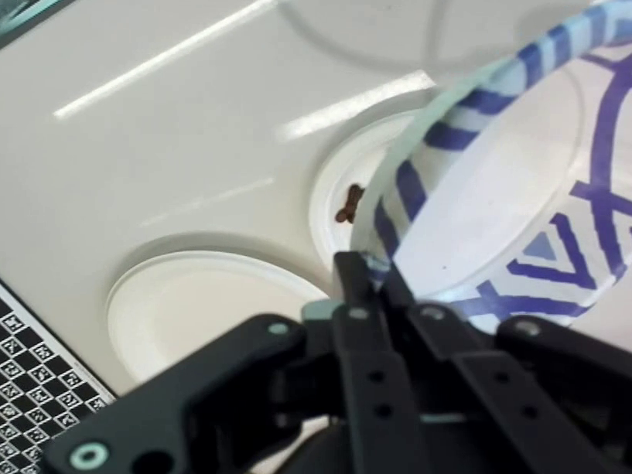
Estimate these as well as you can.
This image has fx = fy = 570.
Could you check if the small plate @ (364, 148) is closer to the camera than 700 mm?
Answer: Yes.
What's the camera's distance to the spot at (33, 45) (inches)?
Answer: Somewhere near 12.7 in.
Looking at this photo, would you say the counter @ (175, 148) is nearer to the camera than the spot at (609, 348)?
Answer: No.
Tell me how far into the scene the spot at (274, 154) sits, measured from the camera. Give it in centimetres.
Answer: It's about 34.4 cm away.
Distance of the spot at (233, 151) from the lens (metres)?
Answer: Around 0.347 m.
